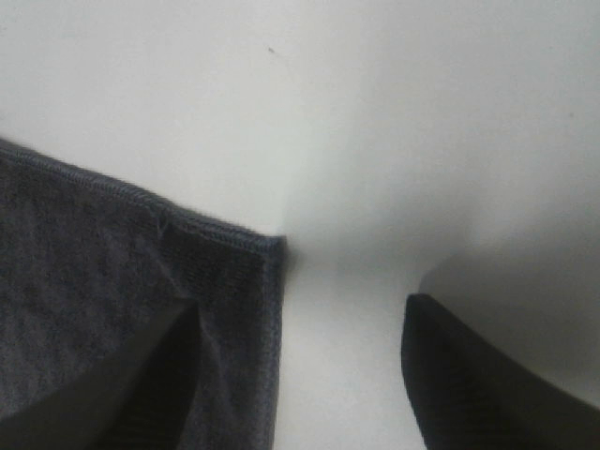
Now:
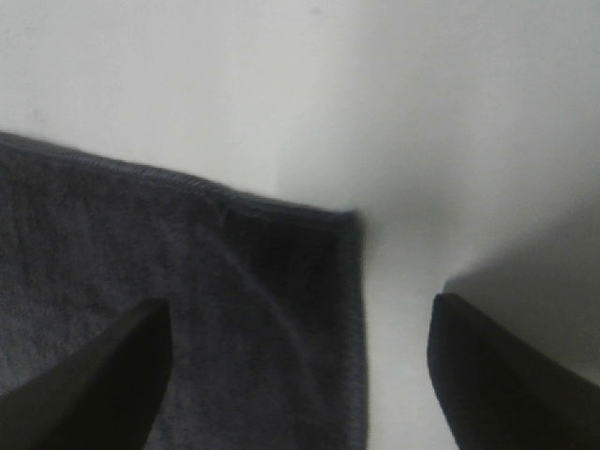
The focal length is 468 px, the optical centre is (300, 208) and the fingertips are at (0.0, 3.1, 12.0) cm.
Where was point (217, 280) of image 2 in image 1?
[150, 291]
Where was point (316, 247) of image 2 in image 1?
[245, 267]
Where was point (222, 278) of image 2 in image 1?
[156, 289]
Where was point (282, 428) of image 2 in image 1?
[195, 437]
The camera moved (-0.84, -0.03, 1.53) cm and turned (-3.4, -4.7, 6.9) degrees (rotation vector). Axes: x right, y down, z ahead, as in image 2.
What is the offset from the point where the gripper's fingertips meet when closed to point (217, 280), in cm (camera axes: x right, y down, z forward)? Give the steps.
In image 1: (150, 291)
Lens distortion: small, but the parallax is too slight for a reliable depth
Depth by eye ≈ 16.6 cm
Right of the camera = (x - centre x) · depth / focal length = (217 - 300) · 16.6 / 468 = -2.9 cm
Down from the camera = (y - centre y) · depth / focal length = (280 - 208) · 16.6 / 468 = 2.6 cm
From the fingertips = (right, down, depth) - fingertips = (-2.9, 2.6, 16.6) - (0.0, 3.1, 12.0) = (-2.9, -0.5, 4.6) cm
Between the fingers? no
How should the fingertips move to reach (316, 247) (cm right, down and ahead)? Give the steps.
In image 1: (245, 267)
Lens distortion: small
Without the rotation = (245, 267) rotated by (3.4, 4.7, -6.9) degrees = (289, 243)
Shift in x = 289 - 316 = -27 px
Pixels from centre = 289 - 300 = -11 px
Depth = (focal length · move right - pixels from centre · move ahead) / shift = (468 · (-0.84) - (-11) · 1.53) / (-27) = (-393.12 - (-16.83)) / (-27) = -376.29 / (-27) = 13.9 cm
Right of the camera = (x - centre x) · depth / focal length = (316 - 300) · 13.9 / 468 = 0.5 cm
Down from the camera = (y - centre y) · depth / focal length = (247 - 208) · 13.9 / 468 = 1.2 cm
From the fingertips = (right, down, depth) - fingertips = (0.5, 1.2, 13.9) - (0.0, 3.1, 12.0) = (0.5, -1.9, 1.9) cm
Between the fingers? no
